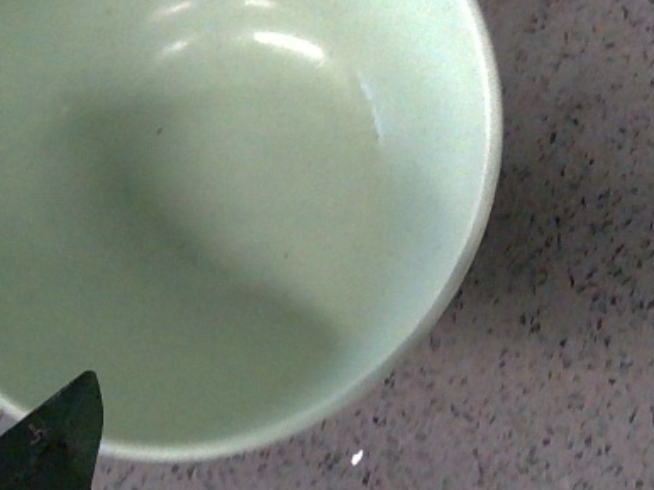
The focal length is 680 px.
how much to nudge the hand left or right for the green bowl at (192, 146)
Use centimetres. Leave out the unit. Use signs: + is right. -4.2
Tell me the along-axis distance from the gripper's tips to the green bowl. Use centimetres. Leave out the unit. 10.7
